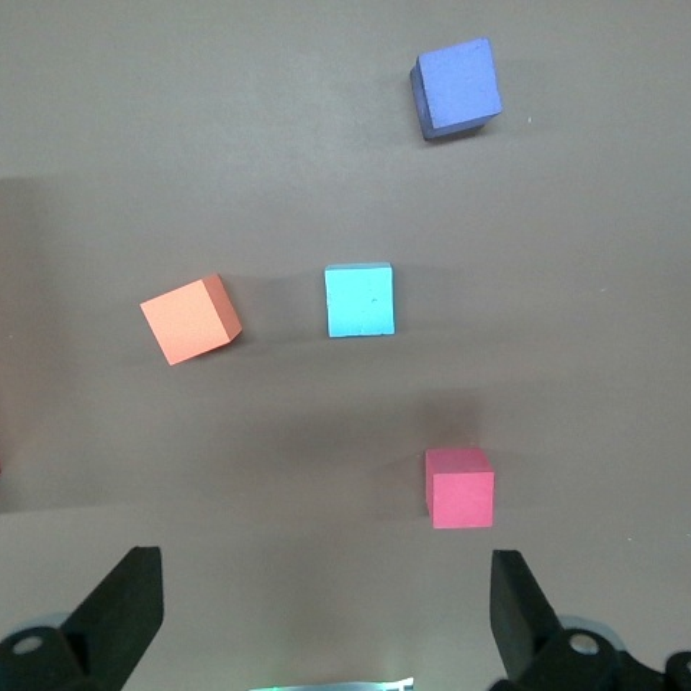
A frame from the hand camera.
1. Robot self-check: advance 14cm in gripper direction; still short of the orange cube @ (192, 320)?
yes
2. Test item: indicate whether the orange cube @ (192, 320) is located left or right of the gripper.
left
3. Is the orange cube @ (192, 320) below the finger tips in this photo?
no
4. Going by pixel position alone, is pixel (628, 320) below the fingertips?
no
